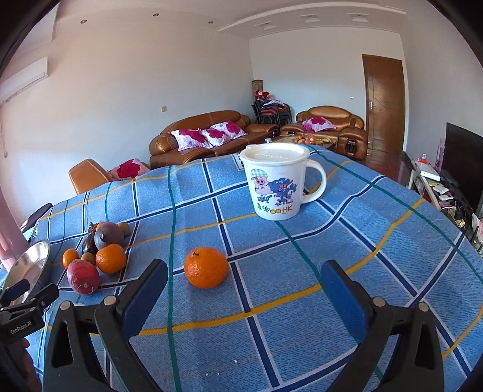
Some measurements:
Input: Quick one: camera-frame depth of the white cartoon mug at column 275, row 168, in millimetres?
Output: 221 mm.
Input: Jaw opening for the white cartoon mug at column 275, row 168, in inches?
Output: 4.3 in.
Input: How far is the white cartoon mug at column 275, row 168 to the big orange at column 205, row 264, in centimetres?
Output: 13.8 cm.
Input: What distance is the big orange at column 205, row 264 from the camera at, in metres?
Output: 0.171 m.
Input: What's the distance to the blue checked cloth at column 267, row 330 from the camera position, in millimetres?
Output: 134 mm.
